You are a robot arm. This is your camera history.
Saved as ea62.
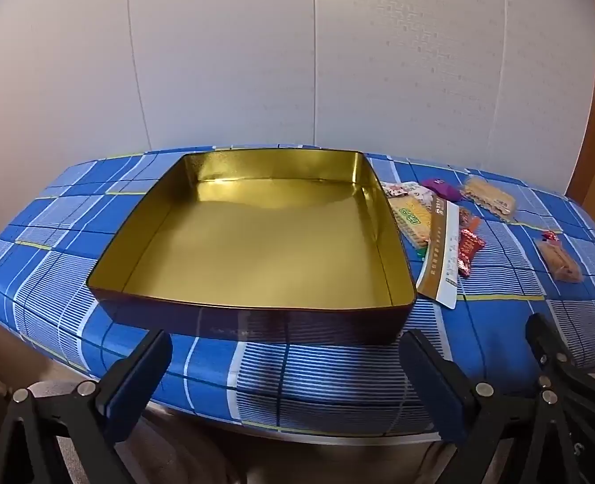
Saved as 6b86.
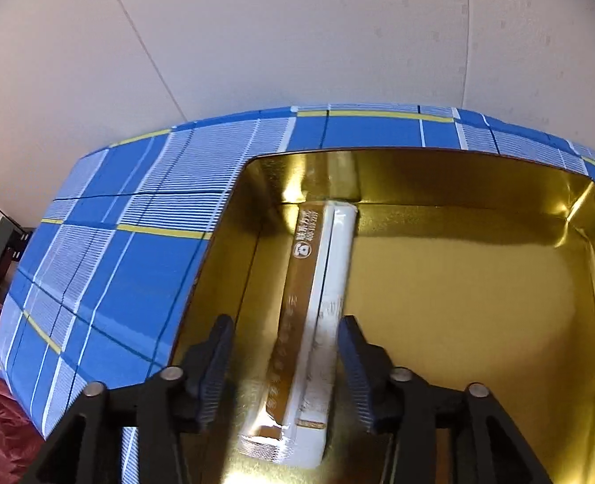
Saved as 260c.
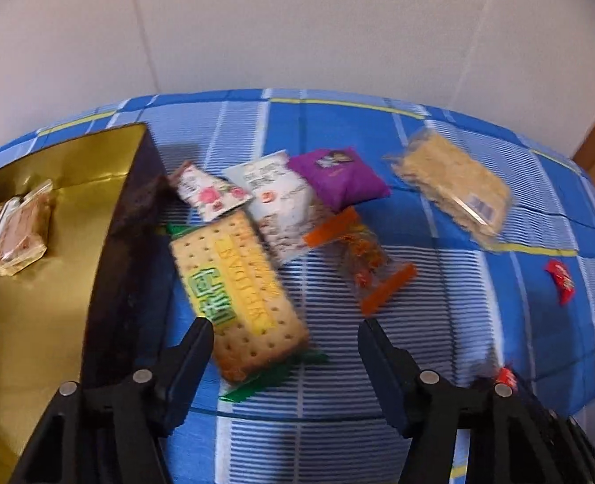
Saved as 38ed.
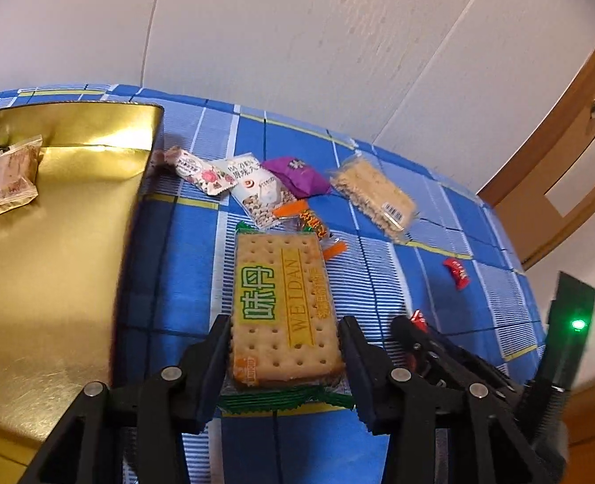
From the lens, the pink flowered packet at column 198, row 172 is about 0.210 meters away.
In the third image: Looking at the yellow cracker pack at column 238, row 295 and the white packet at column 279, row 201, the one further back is the white packet.
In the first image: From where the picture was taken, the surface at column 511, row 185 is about 0.446 meters away.
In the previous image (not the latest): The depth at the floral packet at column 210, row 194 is 0.164 meters.
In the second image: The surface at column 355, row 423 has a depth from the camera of 0.123 meters.
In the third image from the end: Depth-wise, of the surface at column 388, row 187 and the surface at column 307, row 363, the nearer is the surface at column 307, row 363.
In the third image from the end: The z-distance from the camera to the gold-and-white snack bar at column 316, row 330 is 0.144 meters.
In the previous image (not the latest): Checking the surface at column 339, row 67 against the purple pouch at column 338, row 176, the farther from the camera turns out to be the surface at column 339, row 67.
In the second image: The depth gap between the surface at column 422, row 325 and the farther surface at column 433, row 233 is 0.029 meters.
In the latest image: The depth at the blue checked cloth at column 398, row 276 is 0.260 meters.
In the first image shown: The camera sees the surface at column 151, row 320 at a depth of 0.200 meters.
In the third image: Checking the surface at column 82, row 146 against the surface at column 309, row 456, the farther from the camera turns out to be the surface at column 82, row 146.
